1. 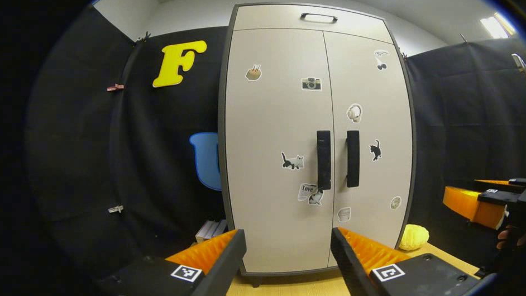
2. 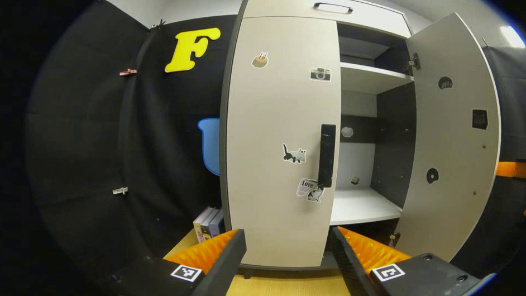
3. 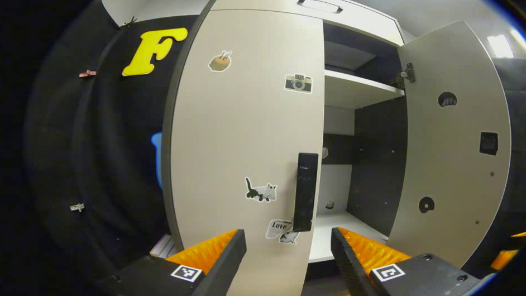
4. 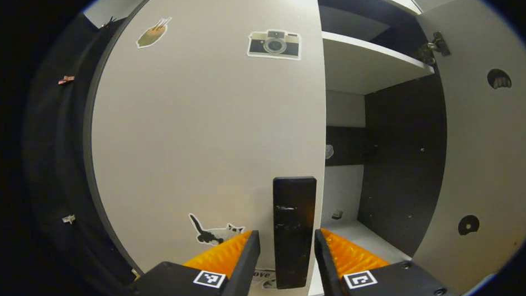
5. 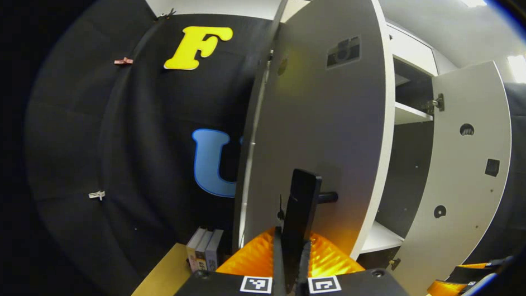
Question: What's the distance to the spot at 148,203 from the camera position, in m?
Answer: 0.598

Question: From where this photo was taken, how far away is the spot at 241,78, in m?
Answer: 0.591

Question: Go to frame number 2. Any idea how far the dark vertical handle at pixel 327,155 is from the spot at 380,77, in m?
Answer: 0.331

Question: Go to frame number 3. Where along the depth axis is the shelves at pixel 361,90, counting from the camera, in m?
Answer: 0.384

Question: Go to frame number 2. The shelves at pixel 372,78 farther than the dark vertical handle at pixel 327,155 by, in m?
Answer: 0.080

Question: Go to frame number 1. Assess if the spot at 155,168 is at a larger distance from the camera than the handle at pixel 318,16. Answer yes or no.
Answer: yes

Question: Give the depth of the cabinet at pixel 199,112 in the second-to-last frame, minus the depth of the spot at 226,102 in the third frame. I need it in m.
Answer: -0.134

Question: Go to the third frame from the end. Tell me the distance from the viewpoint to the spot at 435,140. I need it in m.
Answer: 0.234

